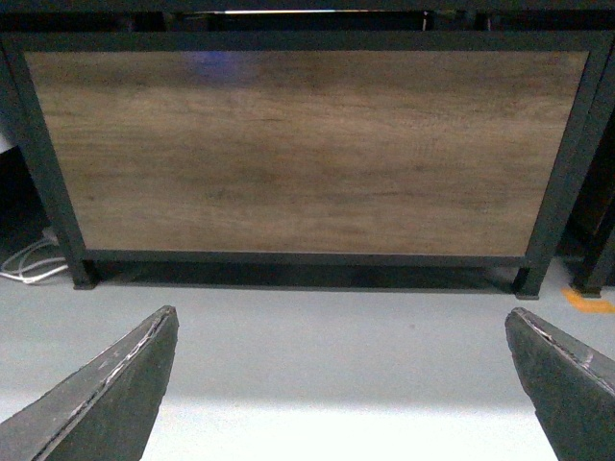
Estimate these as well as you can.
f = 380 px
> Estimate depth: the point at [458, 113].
0.686 meters from the camera.
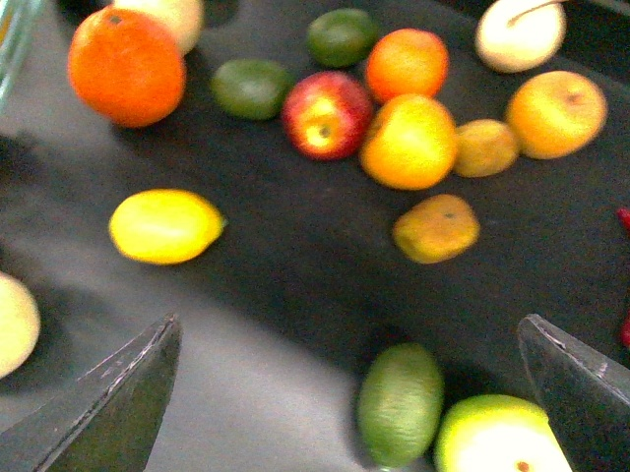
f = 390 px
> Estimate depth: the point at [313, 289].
0.329 meters from the camera.
